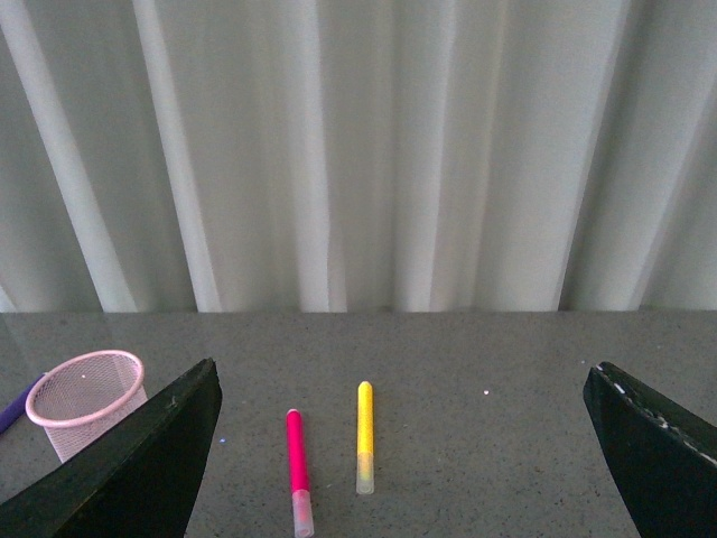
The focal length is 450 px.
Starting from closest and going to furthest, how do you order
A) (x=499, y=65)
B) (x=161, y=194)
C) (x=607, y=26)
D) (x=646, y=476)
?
(x=646, y=476) < (x=607, y=26) < (x=499, y=65) < (x=161, y=194)

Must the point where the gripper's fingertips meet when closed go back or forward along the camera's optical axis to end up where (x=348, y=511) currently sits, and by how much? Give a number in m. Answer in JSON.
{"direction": "forward", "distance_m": 0.278}

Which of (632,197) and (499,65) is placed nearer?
(499,65)

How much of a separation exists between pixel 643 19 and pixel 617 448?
0.582m

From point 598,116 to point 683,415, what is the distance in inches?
20.18

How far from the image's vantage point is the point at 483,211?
622 millimetres

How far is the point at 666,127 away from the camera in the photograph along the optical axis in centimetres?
51.9

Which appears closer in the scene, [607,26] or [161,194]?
[607,26]

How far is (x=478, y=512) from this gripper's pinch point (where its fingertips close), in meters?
0.344

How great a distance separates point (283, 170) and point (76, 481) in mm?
552

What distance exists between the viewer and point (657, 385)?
50.9 cm

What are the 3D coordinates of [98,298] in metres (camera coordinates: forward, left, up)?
(0.689, 0.406, -0.038)

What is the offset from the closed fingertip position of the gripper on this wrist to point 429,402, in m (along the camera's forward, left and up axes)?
(0.388, -0.070, -0.118)

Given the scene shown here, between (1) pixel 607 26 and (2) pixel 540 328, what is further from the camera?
(2) pixel 540 328

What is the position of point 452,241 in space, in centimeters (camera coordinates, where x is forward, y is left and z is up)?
(61.7, -12.9, 4.6)

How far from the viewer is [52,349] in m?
0.585

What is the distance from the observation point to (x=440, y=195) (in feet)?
1.842

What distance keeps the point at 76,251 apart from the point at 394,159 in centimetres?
48.6

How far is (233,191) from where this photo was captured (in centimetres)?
58.6

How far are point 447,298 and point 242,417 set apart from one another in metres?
0.341

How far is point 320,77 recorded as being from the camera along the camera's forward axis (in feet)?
1.620

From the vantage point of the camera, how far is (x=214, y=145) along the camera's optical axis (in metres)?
0.545

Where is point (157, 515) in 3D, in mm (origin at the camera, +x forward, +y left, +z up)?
(76, 35, -42)

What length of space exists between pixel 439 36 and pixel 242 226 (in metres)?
0.343

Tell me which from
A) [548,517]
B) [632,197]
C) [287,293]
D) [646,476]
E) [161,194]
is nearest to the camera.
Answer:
[646,476]

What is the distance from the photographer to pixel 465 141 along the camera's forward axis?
0.551 meters

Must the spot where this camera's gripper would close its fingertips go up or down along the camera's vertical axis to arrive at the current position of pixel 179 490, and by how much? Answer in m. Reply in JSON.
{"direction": "down", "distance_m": 0.018}
